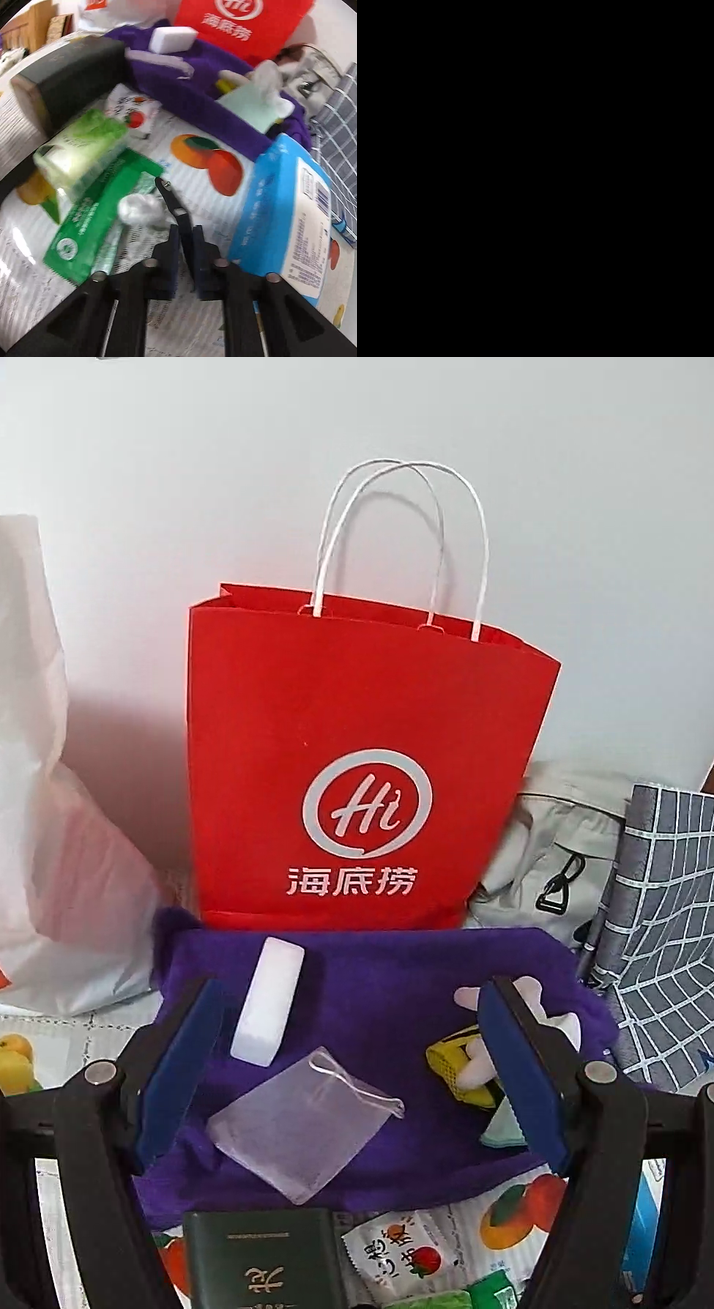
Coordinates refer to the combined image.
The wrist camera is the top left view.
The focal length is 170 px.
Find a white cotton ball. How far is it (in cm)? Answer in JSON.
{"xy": [139, 209], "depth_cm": 11.4}
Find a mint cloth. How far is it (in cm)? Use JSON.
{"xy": [251, 110], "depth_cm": 17.6}
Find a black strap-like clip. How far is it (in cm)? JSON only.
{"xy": [172, 197], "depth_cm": 12.8}
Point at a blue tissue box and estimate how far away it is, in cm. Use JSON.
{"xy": [284, 203], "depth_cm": 10.6}
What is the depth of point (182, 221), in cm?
11.4
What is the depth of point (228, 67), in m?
0.262
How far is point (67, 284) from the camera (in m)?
0.089
